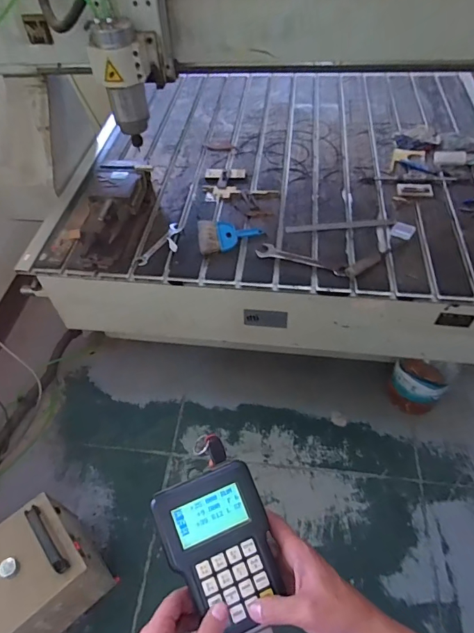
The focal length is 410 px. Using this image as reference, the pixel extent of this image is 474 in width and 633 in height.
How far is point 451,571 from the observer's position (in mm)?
1315

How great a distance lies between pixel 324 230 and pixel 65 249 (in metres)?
0.76

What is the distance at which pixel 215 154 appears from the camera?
1520 millimetres

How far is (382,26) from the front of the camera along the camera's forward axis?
1.12 meters

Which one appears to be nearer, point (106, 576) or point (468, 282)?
point (468, 282)

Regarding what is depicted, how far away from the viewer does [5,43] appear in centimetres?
121.4

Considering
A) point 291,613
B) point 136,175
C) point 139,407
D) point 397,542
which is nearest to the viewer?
point 291,613

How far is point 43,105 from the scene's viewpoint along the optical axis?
131.3 centimetres

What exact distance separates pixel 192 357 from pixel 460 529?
114.8cm

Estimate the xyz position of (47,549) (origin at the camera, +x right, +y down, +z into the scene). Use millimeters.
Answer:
(-504, 618, 1058)

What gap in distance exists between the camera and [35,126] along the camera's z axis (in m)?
1.33

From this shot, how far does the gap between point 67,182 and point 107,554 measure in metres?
1.29

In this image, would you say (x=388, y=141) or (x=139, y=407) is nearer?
(x=388, y=141)

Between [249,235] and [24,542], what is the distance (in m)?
1.04

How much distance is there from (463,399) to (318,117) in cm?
126.3

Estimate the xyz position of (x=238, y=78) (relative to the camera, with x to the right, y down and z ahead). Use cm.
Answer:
(0.2, -105.2, 186.8)

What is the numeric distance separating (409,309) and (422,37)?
0.72 m

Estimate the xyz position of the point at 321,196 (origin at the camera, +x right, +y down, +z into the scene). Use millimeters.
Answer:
(266, -379, 1333)

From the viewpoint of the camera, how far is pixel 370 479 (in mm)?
1483

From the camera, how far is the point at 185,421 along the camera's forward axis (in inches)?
65.10

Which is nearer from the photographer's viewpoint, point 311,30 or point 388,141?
point 311,30

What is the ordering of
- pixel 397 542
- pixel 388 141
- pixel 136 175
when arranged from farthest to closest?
1. pixel 388 141
2. pixel 397 542
3. pixel 136 175

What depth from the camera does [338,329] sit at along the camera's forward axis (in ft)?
3.88
